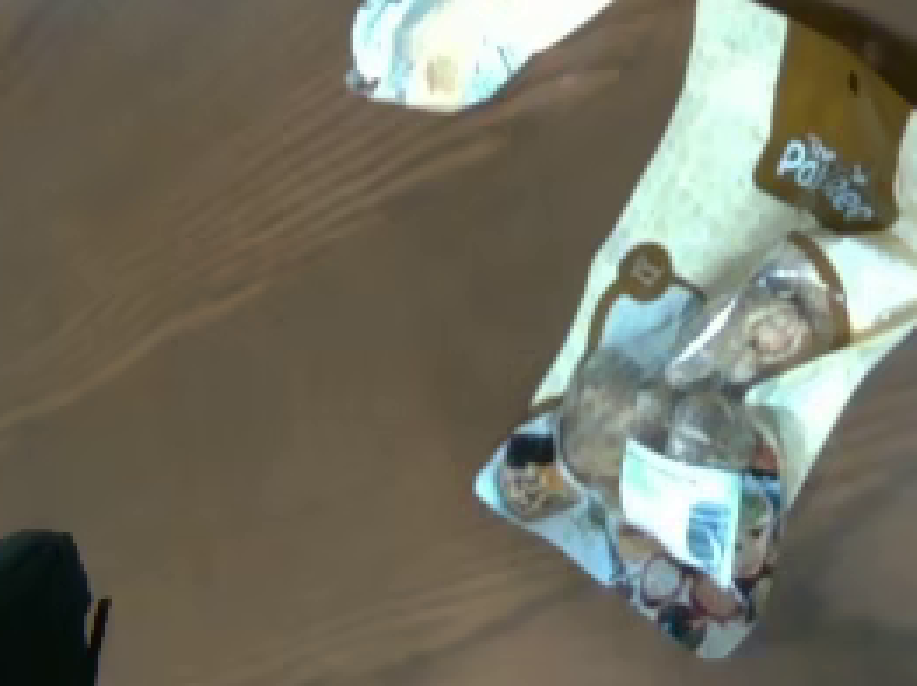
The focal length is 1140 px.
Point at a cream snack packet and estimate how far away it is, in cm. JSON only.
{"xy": [810, 211], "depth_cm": 40.7}
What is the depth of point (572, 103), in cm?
47.6
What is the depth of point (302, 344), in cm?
55.0
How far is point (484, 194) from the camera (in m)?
0.498
